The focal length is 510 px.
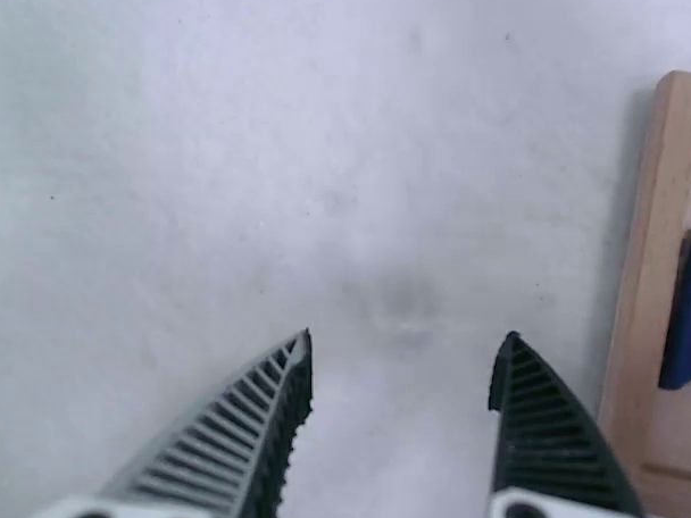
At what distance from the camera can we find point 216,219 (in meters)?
0.162

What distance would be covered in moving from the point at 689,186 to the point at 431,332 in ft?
0.274

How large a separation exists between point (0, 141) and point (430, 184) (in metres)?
0.141

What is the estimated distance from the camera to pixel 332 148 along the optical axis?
162 mm

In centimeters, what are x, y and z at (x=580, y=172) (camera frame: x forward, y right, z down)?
(15.7, 7.1, -2.6)

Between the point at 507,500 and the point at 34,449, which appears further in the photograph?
the point at 34,449

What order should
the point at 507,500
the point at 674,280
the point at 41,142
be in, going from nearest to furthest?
the point at 507,500 → the point at 674,280 → the point at 41,142

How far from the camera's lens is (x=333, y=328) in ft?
0.516

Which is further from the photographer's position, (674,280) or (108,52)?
(108,52)

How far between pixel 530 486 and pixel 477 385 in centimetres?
6.9

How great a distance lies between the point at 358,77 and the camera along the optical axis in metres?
0.164

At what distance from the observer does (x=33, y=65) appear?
0.557ft

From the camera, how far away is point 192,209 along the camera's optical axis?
0.534 ft

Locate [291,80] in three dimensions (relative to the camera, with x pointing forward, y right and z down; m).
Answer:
(0.165, -0.017, -0.057)

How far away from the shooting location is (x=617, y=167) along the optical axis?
15.7 centimetres

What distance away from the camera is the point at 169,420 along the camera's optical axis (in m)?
0.158

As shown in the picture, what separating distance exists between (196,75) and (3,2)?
0.073m

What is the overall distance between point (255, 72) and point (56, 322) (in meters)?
0.101

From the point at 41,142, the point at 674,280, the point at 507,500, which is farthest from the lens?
the point at 41,142

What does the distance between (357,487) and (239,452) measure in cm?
7.3

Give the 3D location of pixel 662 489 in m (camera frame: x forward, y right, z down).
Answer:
(0.148, 0.091, 0.066)

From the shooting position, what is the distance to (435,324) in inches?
6.13

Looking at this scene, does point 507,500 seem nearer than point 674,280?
Yes
